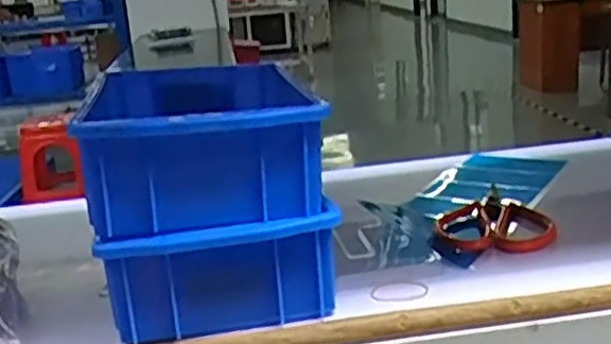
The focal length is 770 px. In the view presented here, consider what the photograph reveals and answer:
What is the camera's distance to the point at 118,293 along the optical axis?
0.412 metres

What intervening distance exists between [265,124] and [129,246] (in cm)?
9.6

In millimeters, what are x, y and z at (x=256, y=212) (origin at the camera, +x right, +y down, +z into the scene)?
(-26, 22, 410)

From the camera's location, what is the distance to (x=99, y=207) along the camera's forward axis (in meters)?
0.395

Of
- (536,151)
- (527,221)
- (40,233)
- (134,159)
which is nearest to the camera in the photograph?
(134,159)

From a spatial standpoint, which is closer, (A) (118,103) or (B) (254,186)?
(B) (254,186)

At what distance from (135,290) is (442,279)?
186mm

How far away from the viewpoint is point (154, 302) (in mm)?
415

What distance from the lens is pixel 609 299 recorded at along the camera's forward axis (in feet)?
1.463

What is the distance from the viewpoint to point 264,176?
405 mm

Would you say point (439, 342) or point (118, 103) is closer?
point (439, 342)

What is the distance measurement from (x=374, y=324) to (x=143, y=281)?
13.1 cm

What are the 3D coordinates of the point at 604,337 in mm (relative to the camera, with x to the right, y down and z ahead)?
(177, 98, 451)

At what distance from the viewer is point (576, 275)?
18.71 inches

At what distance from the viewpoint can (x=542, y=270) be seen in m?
0.477

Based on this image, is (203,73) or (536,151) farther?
(536,151)

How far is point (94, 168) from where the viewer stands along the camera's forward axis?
1.276 ft

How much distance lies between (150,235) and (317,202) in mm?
90

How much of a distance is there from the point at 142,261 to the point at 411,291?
0.528 feet

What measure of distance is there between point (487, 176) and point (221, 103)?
268 millimetres

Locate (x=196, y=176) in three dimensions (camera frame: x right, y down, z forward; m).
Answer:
(-0.056, 0.002, 0.398)

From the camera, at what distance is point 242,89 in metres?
0.572

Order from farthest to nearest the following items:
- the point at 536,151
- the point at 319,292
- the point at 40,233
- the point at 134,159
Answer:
the point at 536,151 > the point at 40,233 > the point at 319,292 > the point at 134,159
